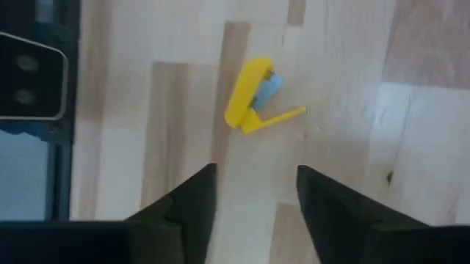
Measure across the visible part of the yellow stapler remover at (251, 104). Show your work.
True size: about 3.5 cm
Edges: (227, 122), (281, 83)
Size in pixels = sqrt((281 - 227)^2 + (122 - 83)^2) = 67 px
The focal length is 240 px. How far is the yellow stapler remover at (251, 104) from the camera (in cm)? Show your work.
Depth = focal length * true size / size in pixels = 240 * 3.5 / 67 = 12.5 cm
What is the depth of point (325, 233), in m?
0.08
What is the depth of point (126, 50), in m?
0.15
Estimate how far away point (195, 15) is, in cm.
14.1
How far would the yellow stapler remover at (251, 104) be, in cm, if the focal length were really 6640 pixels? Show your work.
Depth = focal length * true size / size in pixels = 6640 * 3.5 / 67 = 346.9 cm
